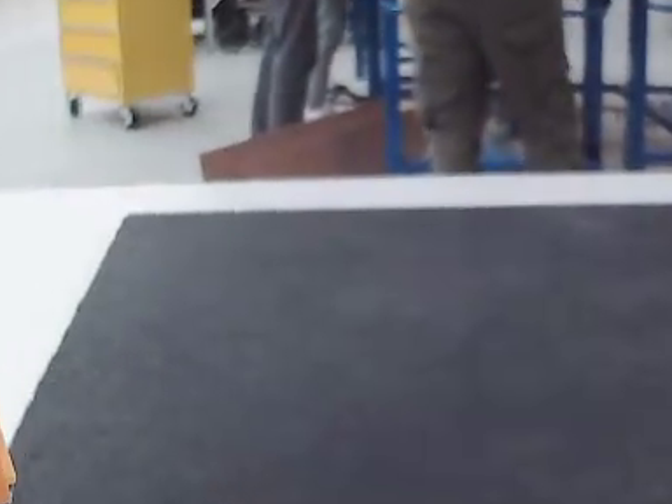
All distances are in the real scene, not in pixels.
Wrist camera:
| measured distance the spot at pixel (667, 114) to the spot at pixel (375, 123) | 1.47 metres |
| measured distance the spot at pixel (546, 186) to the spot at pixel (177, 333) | 0.51 metres |
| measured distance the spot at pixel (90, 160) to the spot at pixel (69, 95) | 0.95 metres |
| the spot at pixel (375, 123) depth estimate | 3.13 metres |
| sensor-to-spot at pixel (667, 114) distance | 3.86 metres |
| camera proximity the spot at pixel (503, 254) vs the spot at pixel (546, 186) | The spot at pixel (503, 254) |
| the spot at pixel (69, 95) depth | 4.86 metres |
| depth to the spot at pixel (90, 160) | 4.08 metres |
